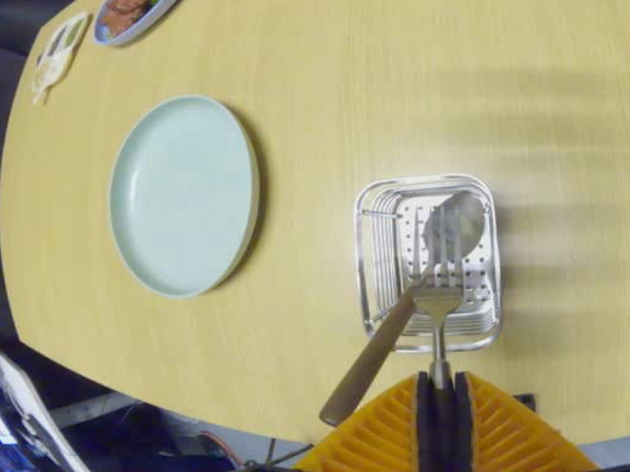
closer one? the point at (166, 195) / the point at (367, 206) The point at (367, 206)
At which pixel can you see the counter, and how far away, in m? (514, 91), 0.266 meters
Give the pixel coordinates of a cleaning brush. I don't see a cleaning brush.
